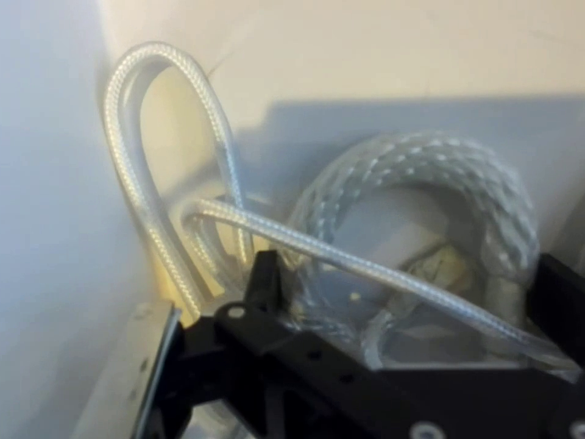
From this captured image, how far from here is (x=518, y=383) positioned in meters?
0.086

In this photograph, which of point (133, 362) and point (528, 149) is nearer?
point (133, 362)

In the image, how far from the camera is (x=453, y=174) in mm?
140

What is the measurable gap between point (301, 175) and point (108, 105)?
77 millimetres

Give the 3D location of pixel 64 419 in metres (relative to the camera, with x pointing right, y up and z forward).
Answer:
(-0.068, -0.060, 0.139)

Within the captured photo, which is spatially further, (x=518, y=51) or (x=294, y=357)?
(x=518, y=51)

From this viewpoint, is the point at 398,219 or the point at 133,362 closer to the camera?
the point at 133,362

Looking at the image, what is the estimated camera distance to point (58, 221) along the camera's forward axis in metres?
0.149

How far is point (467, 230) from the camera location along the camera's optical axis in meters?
0.154

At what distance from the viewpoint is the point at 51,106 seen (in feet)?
0.498

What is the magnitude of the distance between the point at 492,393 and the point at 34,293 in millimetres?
126

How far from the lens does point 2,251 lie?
129 millimetres

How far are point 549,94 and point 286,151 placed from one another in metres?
0.091

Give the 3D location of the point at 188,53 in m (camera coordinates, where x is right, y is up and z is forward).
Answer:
(-0.038, 0.061, 0.168)

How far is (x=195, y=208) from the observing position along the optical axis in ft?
0.543

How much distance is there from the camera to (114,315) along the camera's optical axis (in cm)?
16.5

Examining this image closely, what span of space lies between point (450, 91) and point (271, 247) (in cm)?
8.2
